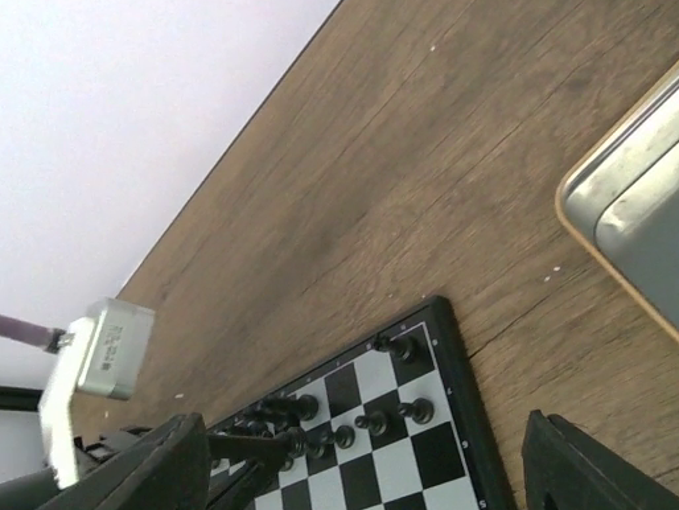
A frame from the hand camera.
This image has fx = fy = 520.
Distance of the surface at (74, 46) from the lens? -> 53.2 cm
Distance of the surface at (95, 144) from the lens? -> 61.4 cm
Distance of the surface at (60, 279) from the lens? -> 74.1 cm
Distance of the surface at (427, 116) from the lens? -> 40.5 cm
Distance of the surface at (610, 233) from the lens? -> 27.4 cm
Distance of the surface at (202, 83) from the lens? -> 60.2 cm
